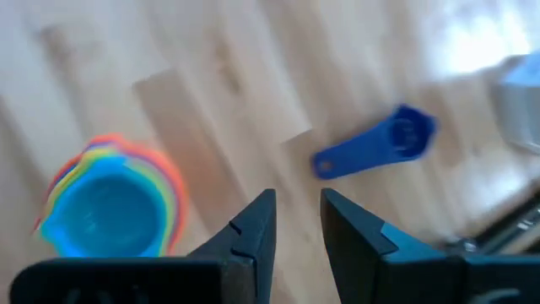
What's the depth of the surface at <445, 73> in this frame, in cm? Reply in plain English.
I'd estimate 31.2 cm.
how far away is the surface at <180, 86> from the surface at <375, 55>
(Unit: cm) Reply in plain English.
20.1 cm or so.
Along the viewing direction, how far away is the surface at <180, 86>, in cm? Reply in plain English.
Around 23.9 cm.
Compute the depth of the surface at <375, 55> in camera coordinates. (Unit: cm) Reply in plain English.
That's 28.8 cm.
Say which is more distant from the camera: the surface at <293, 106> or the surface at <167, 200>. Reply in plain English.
It would be the surface at <293, 106>.
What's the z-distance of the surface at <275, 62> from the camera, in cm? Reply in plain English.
It's about 26.0 cm away.
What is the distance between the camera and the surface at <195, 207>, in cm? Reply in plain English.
That's 24.3 cm.
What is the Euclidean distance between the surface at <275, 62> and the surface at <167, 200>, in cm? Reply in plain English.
Straight line: 16.1 cm.
